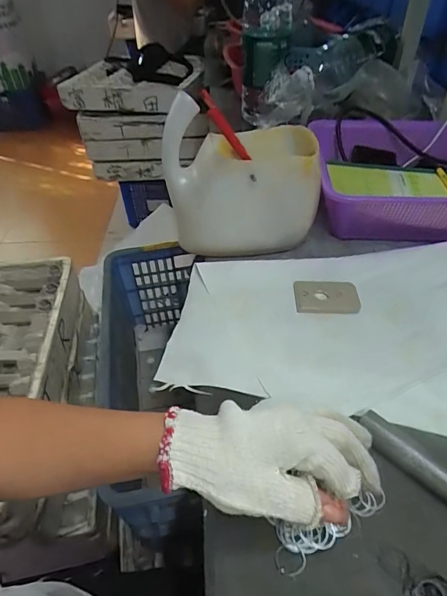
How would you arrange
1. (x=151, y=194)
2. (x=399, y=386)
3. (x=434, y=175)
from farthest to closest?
(x=151, y=194)
(x=434, y=175)
(x=399, y=386)

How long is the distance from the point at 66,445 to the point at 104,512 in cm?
40.3

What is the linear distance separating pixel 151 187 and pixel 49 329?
1.114 meters

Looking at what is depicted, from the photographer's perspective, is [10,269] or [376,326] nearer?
[376,326]

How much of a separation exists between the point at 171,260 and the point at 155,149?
0.929 metres

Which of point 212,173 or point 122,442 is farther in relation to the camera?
point 212,173

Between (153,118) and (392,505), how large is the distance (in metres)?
1.445

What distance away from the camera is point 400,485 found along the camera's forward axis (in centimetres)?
32.8

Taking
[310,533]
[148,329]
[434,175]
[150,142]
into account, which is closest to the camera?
[310,533]

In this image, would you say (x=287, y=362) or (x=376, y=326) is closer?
(x=287, y=362)

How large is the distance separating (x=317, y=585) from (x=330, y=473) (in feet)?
0.309

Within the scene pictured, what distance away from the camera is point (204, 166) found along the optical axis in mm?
472

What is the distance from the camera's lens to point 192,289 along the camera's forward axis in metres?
0.511

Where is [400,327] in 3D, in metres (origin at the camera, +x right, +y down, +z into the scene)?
(0.210, 0.035, 0.458)

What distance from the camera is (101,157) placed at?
157.0 centimetres

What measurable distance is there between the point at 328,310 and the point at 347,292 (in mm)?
38

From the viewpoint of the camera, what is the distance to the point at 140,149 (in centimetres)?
154.2

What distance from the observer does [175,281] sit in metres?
0.845

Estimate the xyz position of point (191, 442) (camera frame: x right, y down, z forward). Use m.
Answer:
(-0.022, 0.099, 0.265)

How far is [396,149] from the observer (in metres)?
0.673

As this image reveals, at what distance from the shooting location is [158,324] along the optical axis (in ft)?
2.978

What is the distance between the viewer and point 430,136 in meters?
0.660

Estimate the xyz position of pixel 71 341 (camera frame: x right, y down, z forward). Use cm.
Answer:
(-28.2, 8.0, 71.9)
